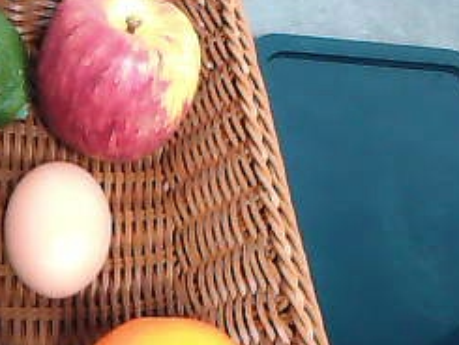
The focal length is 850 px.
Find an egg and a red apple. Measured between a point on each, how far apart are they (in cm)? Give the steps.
Egg: at (55, 218), depth: about 33.8 cm
Red apple: at (118, 62), depth: about 34.6 cm
Offset across the image: about 6.8 cm
Depth offset = 34.6 - 33.8 = 0.8 cm
Total distance = sqrt(offset across the image^2 + depth offset^2) = sqrt(6.8^2 + 0.8^2) = 6.8 cm
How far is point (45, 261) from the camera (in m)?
0.332
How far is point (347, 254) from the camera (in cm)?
43.4
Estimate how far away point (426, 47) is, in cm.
51.8
